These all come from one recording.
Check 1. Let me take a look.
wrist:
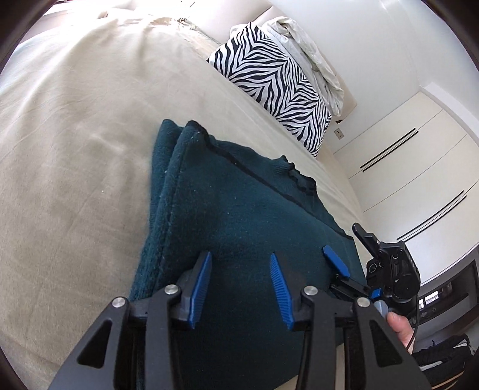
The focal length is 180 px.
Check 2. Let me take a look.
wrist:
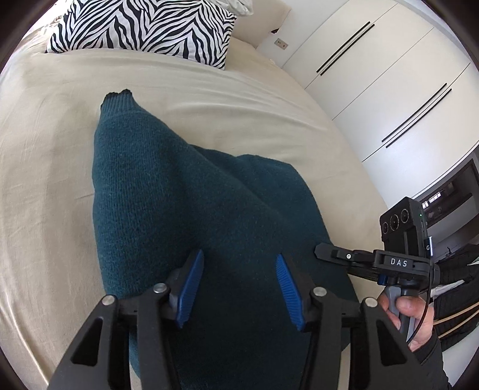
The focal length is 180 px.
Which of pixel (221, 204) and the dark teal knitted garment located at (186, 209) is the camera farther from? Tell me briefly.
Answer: Probably pixel (221, 204).
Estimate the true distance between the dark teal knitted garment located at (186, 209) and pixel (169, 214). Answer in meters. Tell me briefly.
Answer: Best guess: 0.016m.
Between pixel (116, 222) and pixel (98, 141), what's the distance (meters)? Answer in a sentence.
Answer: The distance is about 0.080m.
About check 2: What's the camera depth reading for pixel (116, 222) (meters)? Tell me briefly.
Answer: Close to 0.101m.
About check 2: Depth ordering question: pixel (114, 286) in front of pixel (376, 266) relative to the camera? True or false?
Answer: true
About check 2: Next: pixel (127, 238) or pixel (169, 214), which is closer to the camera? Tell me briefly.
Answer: Pixel (127, 238).
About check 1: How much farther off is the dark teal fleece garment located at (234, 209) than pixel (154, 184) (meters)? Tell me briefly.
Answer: 0.038m behind.
